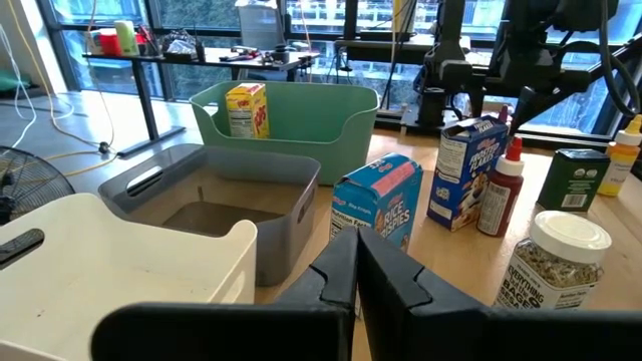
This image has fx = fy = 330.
[INFO] Euclidean pixel x=549, y=208–pixel x=140, y=95 (m): 2.84
[INFO] pixel x=210, y=15 depth value (m): 3.36
[INFO] pixel x=140, y=95-pixel x=549, y=208 closer to camera: pixel x=549, y=208
